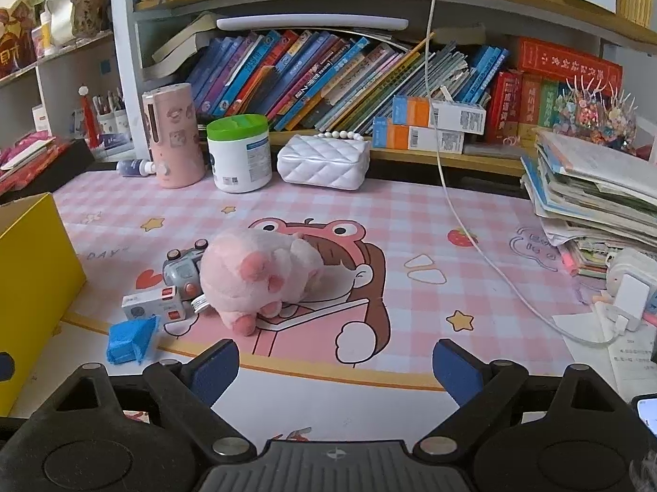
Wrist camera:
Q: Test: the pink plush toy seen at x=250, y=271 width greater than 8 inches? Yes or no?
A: no
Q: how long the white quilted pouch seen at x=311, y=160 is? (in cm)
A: approx. 12.7 centimetres
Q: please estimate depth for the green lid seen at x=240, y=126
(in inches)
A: approx. 17.8 inches
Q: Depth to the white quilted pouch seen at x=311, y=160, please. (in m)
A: approx. 0.468 metres
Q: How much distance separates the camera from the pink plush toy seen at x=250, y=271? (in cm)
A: approx. 24.9 centimetres
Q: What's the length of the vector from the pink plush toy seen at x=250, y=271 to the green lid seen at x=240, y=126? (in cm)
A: approx. 29.0 centimetres
